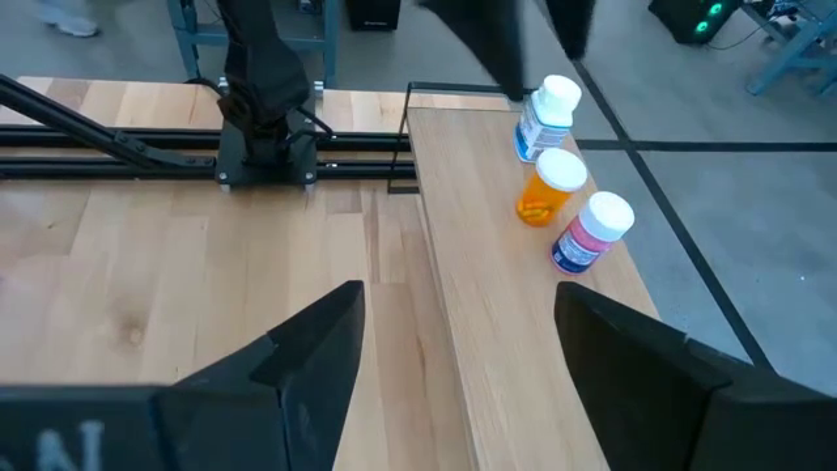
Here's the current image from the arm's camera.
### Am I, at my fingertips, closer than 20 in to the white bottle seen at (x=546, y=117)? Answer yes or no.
yes

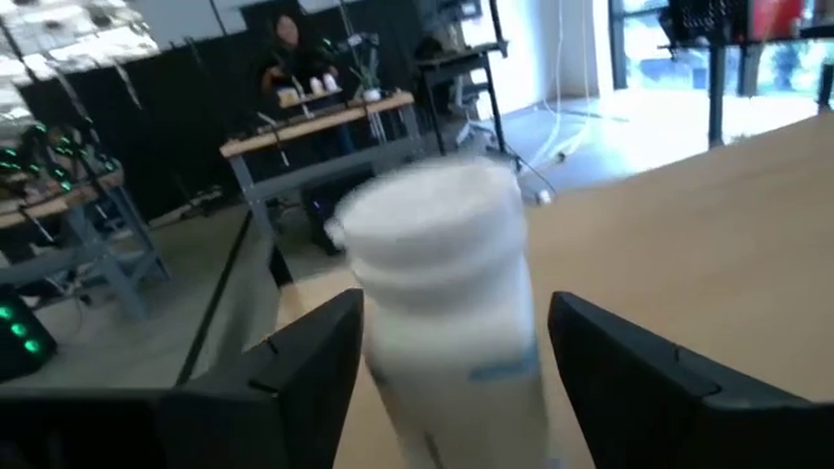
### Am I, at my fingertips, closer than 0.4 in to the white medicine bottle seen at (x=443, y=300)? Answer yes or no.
no

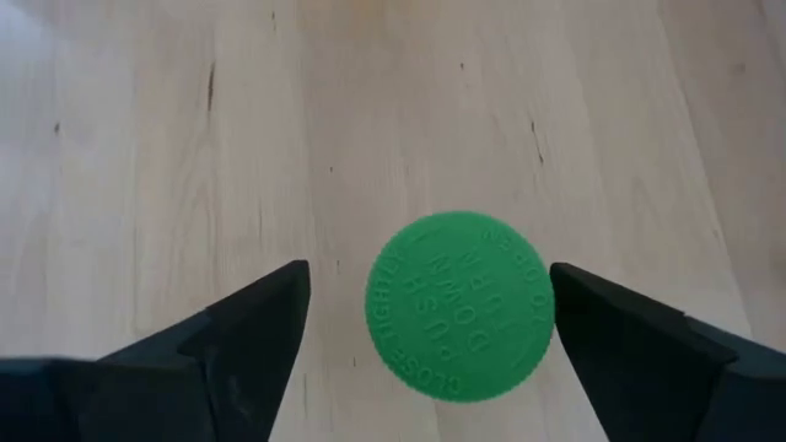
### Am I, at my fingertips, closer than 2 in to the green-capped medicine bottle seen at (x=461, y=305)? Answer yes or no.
yes

